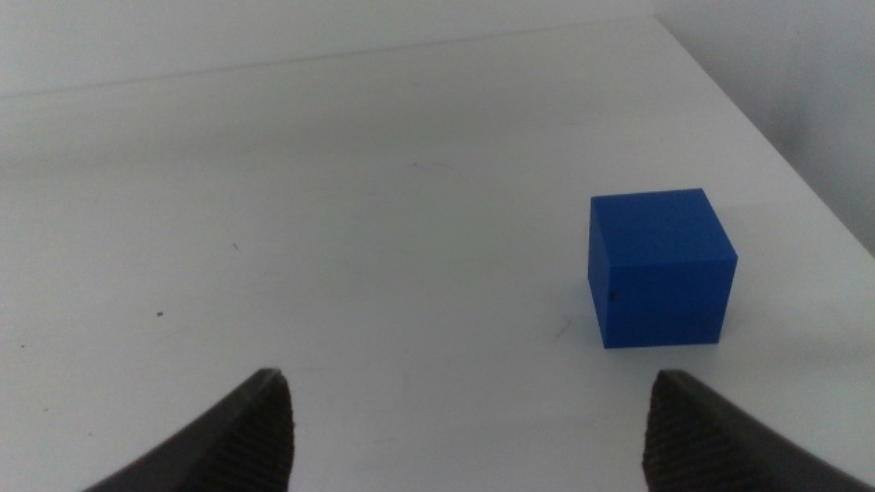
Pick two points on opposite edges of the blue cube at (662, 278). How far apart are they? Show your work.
Real size ≈ 7.0 cm
Endpoints: (658, 192), (666, 345)
Size in the image = √((666 − 658)² + (345 − 192)²) = 153 px
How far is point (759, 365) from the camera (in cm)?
27.0
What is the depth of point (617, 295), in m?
0.27
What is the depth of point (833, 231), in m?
0.33
